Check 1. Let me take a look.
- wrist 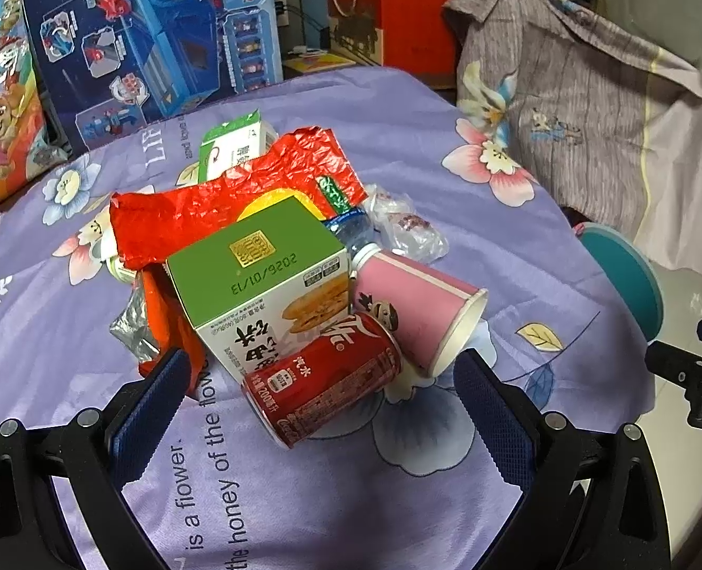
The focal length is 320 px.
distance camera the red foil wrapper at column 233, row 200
About 0.239 m.
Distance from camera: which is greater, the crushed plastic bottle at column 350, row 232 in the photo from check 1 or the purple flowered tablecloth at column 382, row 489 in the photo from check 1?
The crushed plastic bottle.
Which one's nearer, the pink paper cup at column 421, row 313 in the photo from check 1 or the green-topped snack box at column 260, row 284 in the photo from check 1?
The green-topped snack box.
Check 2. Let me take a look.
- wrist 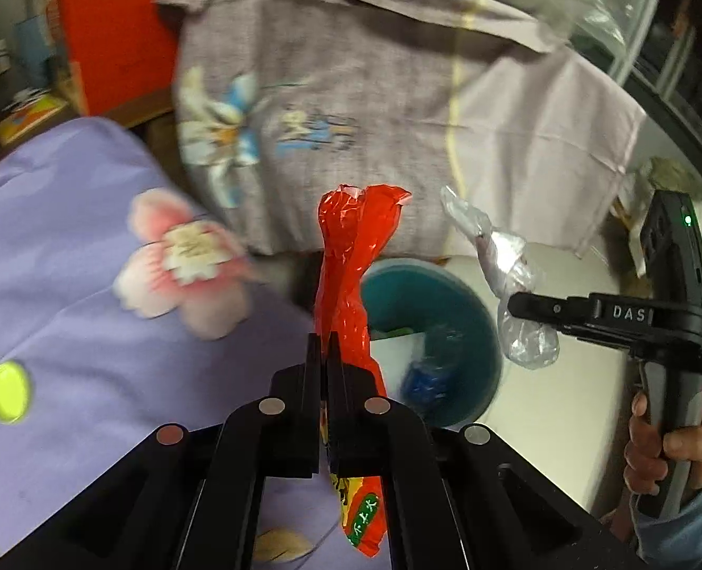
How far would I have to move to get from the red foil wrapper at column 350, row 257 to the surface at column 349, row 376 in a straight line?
About 0.045 m.
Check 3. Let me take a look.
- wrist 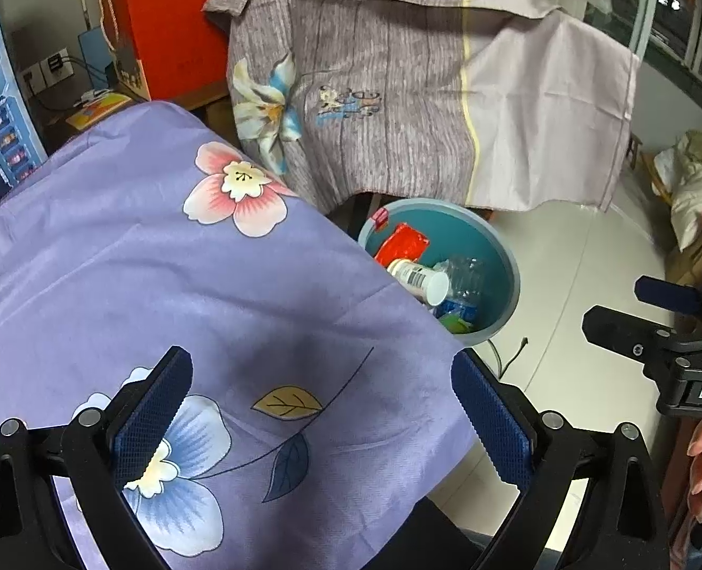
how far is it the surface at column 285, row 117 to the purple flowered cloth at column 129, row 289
About 0.497 m.
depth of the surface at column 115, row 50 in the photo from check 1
About 0.300 m.
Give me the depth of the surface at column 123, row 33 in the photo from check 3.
About 0.367 m.
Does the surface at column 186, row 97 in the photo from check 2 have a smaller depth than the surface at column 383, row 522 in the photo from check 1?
No.
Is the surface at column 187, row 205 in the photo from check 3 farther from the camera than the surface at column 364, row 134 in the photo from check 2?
No.
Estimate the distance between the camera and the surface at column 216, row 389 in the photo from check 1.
About 0.224 m.
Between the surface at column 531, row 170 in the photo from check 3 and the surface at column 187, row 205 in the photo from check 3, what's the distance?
About 0.606 m.
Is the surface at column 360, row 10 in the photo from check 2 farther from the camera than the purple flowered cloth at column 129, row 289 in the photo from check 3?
Yes.
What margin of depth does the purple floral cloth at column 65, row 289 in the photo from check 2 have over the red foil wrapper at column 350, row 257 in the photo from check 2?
About 0.098 m.
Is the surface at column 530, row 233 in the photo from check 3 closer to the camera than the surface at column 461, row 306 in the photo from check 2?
No.
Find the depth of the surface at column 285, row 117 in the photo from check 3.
About 0.605 m.
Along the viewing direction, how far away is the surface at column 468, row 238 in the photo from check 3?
About 0.491 m.
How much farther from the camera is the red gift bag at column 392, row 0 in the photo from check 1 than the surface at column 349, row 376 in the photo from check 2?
0.367 m.
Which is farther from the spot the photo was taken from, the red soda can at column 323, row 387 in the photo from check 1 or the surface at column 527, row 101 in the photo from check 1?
The surface at column 527, row 101 in the photo from check 1.
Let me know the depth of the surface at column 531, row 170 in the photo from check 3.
About 0.541 m.
